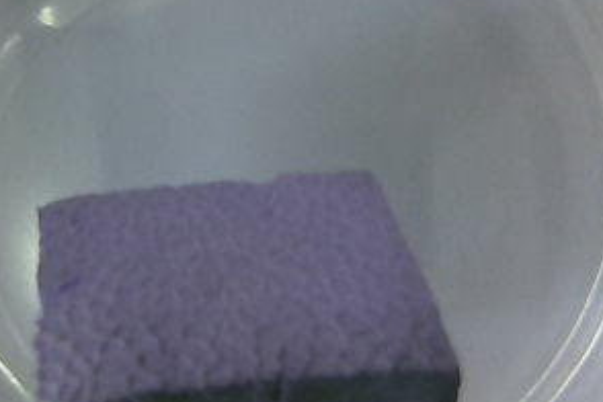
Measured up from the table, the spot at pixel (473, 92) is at 0.0 inches.
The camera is 7.5 inches above the table.
